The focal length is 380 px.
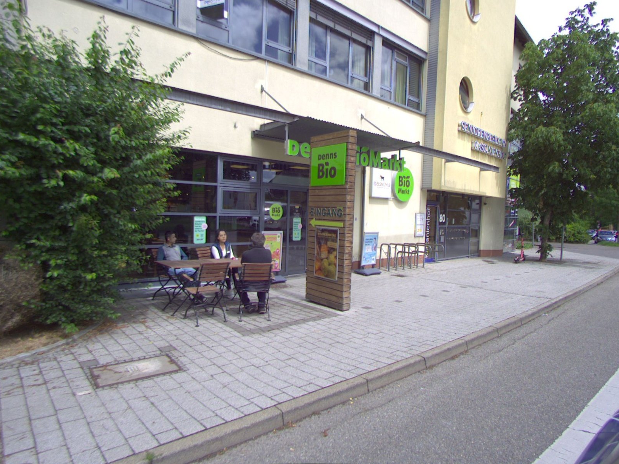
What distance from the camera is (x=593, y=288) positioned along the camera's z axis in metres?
10.1

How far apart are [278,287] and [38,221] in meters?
4.79

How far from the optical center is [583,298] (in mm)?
8690

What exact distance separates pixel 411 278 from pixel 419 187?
4.42m

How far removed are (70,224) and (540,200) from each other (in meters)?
18.2

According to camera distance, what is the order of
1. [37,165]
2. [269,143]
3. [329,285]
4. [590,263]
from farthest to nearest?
[590,263] → [269,143] → [329,285] → [37,165]

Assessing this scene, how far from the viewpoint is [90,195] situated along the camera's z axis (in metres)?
4.71

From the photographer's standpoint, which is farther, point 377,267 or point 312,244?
point 377,267

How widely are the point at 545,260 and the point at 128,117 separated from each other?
17.5m

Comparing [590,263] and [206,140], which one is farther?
[590,263]

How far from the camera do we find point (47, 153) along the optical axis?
13.7 ft

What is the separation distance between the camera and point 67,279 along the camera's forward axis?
457cm

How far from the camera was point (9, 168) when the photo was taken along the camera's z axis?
3841 mm

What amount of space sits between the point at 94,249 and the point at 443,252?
13070 millimetres

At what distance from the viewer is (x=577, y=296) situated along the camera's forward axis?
8.82 metres

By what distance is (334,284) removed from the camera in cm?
666

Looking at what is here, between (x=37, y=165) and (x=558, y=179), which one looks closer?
(x=37, y=165)

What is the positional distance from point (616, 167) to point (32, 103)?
58.8 feet

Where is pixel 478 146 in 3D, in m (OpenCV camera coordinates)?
(6.43, -3.12, 14.45)

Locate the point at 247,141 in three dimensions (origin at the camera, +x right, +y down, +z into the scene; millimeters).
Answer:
(-1430, -2027, 8923)

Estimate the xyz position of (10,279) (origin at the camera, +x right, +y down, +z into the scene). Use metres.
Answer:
(-3.22, 0.49, 4.19)

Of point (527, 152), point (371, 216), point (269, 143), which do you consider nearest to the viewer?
point (269, 143)

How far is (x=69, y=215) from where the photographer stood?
14.7ft
